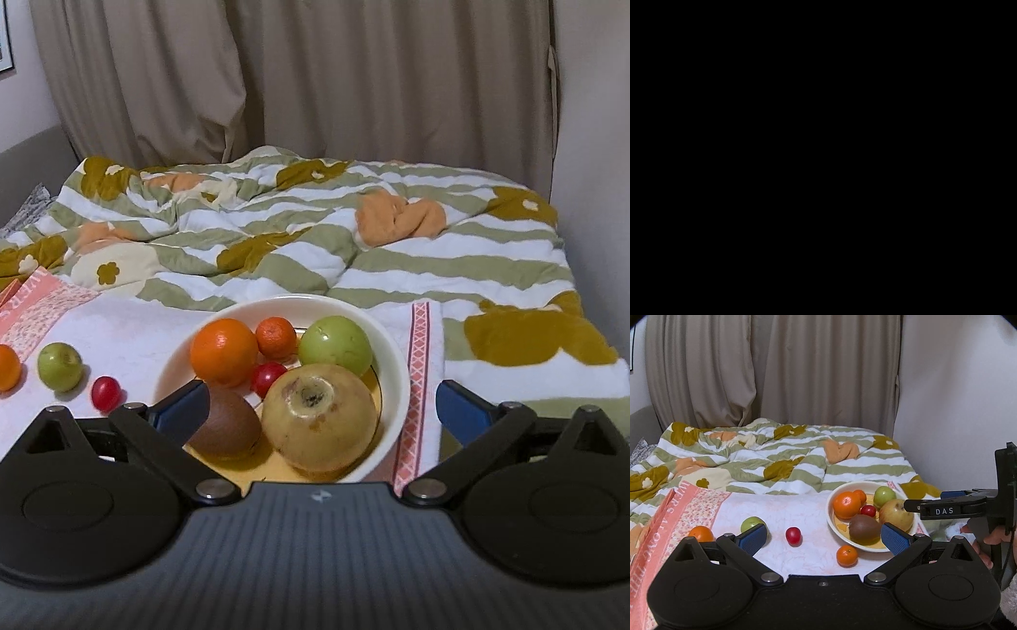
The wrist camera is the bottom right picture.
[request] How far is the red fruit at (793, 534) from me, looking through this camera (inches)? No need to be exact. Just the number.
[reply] 13
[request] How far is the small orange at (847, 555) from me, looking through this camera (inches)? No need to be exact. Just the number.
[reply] 11
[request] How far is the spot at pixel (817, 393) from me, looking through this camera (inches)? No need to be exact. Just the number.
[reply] 51
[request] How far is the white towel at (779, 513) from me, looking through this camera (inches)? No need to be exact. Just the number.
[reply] 15
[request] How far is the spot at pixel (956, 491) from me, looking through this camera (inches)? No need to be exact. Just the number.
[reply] 10
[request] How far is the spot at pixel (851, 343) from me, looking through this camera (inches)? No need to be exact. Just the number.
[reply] 40
